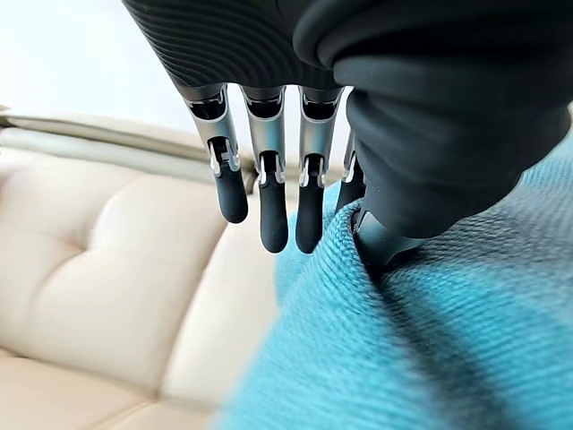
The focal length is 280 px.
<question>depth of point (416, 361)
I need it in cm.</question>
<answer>About 7.8 centimeters.</answer>
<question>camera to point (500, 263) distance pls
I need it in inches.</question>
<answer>I'd say 3.5 inches.</answer>
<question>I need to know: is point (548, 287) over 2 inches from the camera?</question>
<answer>Yep</answer>
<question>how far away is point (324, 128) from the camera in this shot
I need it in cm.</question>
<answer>Roughly 13.7 centimeters from the viewpoint.</answer>
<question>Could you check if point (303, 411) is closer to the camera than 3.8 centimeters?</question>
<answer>Nope</answer>
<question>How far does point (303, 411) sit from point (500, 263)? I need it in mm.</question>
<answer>Best guess: 79 millimeters.</answer>
